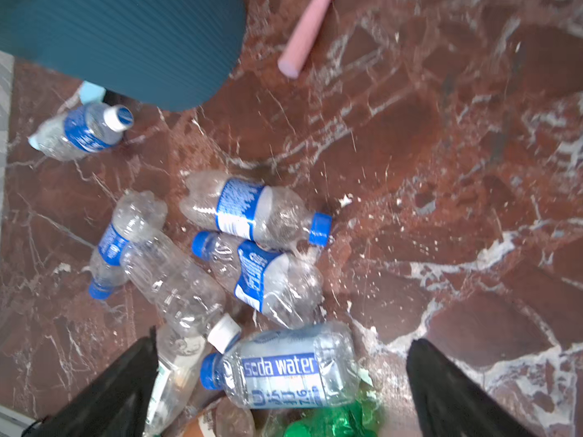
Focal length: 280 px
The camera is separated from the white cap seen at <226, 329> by 0.293 metres.
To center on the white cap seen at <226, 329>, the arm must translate left.
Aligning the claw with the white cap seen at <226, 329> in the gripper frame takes 0.051 metres left and 0.165 metres down.
